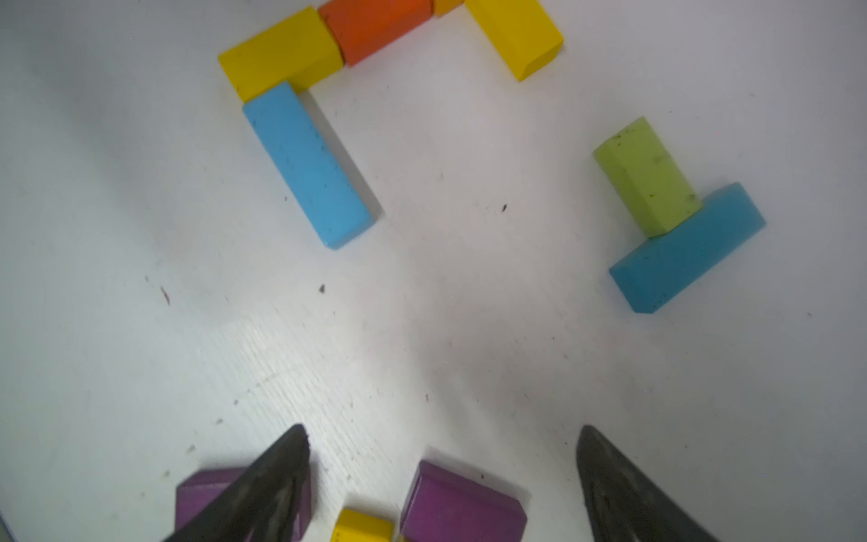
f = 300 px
Lining up the fingers on the purple block at (x=462, y=502) means moving them 1cm to the right and 8cm down.
The distance between the lens and the purple block at (x=462, y=502) is 15cm.
